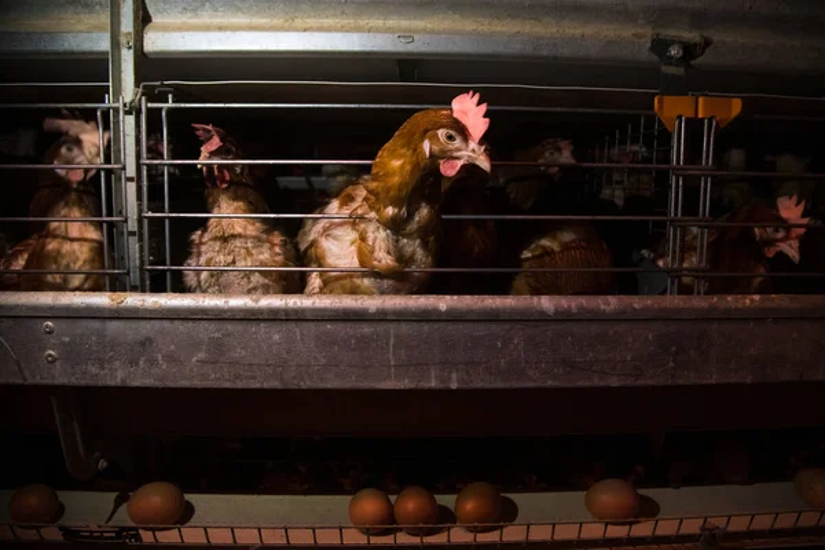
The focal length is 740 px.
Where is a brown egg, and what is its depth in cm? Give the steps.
Pixel: (156, 505)
Endpoints: (127, 509), (184, 499)
Size in the image = sqrt((184 - 127)^2 + (509 - 499)^2) = 58 px
Real size: about 5.6 cm
Distance = focal length * real size / size in the image = 740 * 5.6 / 58 = 71.4 cm
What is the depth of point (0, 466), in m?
0.81
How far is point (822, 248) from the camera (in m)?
1.05
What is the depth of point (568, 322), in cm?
61.3
